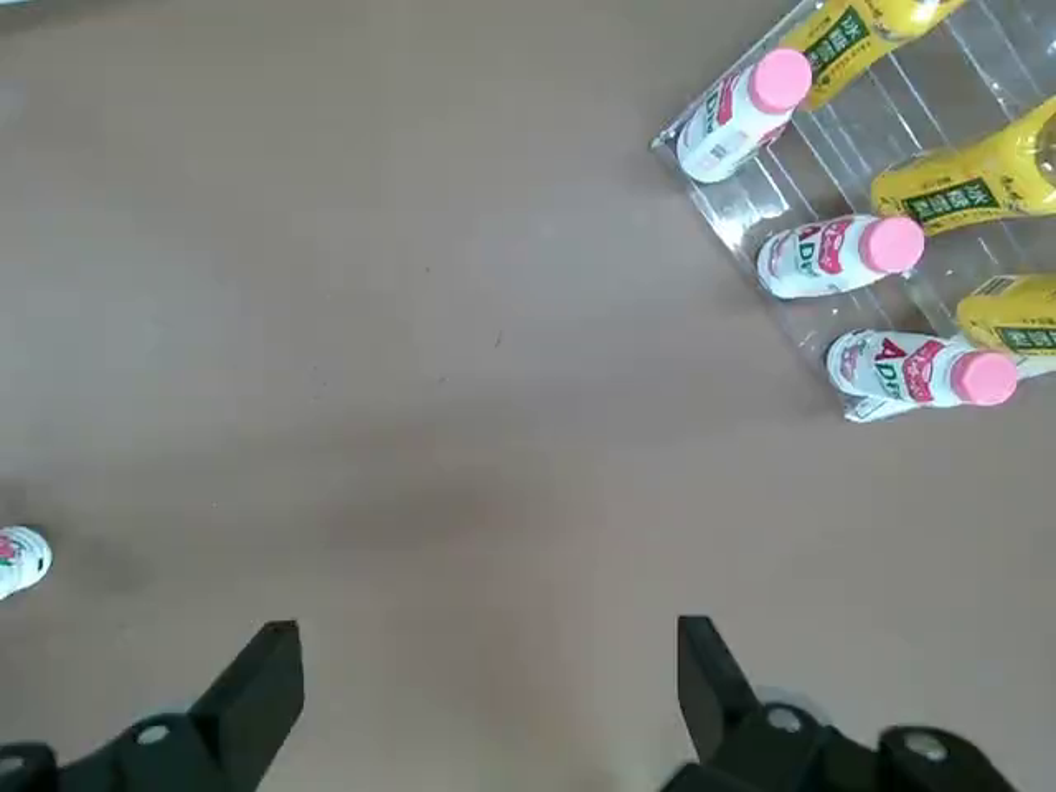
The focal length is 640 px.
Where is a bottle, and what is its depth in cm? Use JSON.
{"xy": [746, 111], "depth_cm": 45.5}
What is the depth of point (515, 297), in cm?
64.2
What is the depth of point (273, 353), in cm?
65.0
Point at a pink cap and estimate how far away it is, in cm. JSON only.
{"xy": [782, 78], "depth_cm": 43.0}
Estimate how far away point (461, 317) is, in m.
0.645
